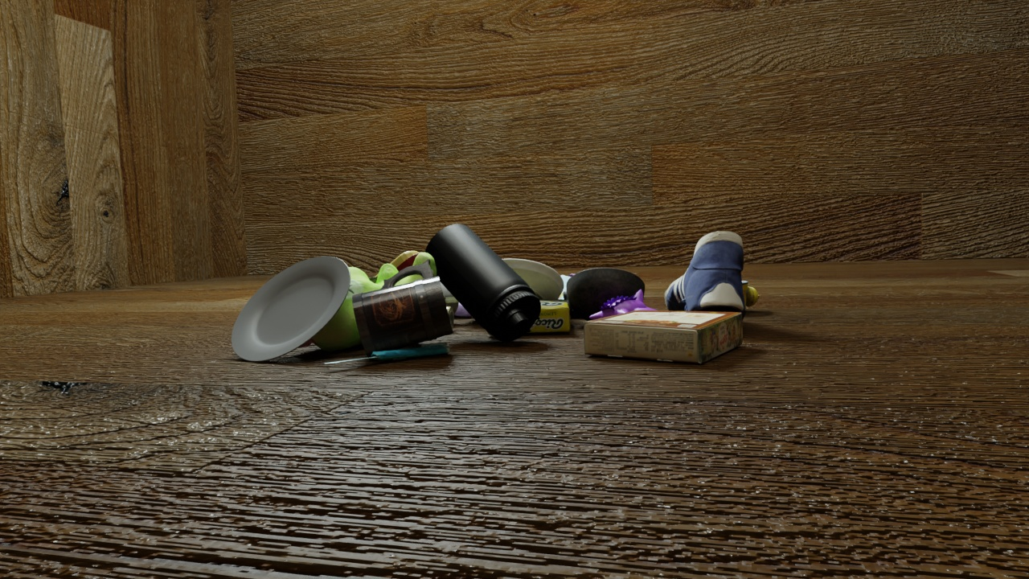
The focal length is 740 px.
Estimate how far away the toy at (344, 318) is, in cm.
101.4
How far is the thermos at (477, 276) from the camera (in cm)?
102.9
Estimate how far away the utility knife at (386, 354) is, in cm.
87.6
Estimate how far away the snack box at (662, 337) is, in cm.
87.8
